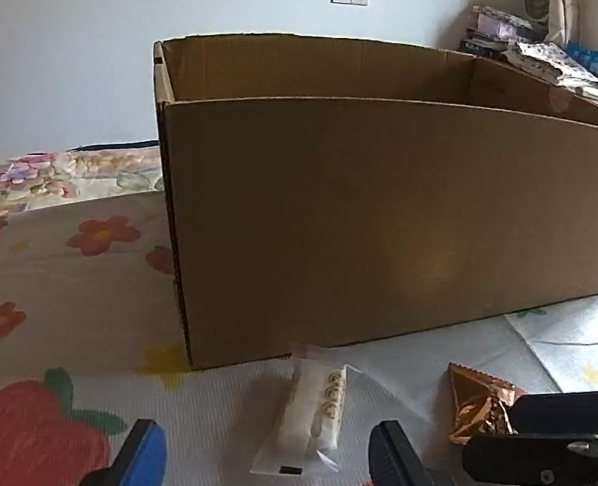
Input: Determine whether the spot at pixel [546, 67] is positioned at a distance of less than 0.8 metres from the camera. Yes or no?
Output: No
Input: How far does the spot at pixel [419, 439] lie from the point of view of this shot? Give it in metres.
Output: Around 0.167 metres
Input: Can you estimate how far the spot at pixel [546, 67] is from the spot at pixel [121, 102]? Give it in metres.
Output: Around 1.673 metres
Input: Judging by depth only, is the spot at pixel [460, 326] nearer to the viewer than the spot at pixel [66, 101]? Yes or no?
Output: Yes
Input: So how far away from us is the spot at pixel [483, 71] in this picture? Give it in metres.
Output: Around 0.382 metres
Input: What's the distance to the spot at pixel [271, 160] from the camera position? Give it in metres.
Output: Around 0.147 metres
